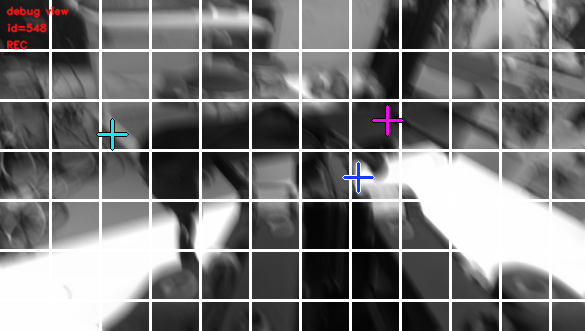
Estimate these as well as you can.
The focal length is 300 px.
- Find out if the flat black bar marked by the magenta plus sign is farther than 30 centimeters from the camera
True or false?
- false
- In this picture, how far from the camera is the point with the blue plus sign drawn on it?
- 50 centimeters
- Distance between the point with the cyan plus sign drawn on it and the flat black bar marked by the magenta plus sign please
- 159 centimeters
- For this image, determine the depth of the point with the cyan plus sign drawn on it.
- 146 centimeters
